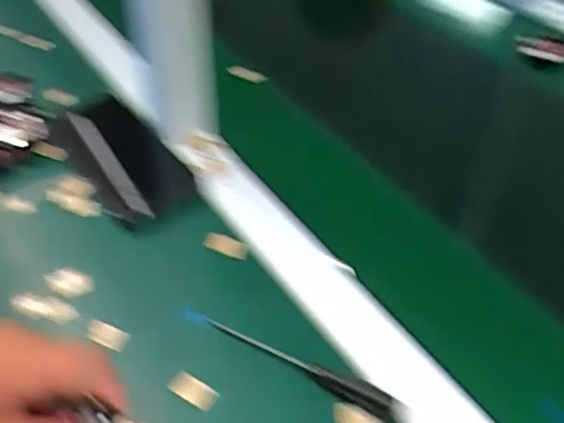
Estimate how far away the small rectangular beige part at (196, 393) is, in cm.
38.9
